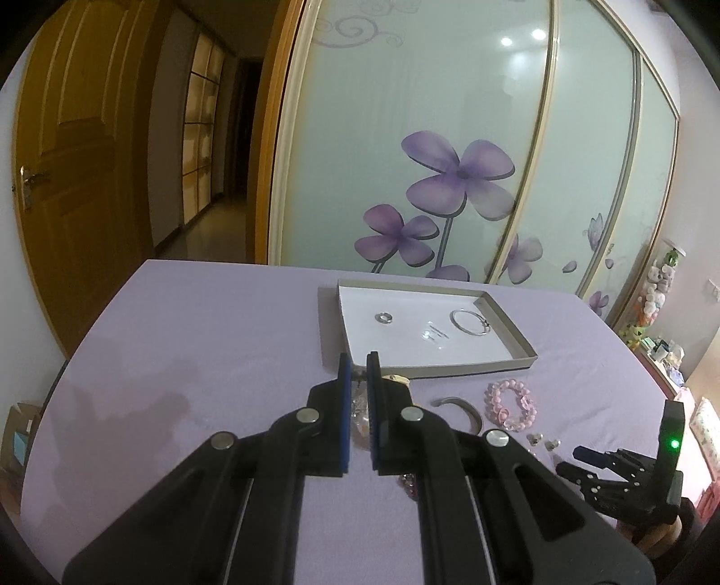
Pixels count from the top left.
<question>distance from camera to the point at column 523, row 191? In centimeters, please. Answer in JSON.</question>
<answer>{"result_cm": 82.0}</answer>
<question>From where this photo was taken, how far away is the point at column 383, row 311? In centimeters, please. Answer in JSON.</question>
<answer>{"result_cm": 43.3}</answer>
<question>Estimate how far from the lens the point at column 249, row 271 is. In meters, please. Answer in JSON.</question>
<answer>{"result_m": 0.466}</answer>
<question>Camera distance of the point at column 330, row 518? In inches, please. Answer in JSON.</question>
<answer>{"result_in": 6.7}</answer>
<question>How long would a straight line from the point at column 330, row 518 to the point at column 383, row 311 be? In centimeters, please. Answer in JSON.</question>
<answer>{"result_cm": 31.2}</answer>
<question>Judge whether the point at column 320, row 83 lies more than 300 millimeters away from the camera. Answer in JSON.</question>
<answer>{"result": true}</answer>
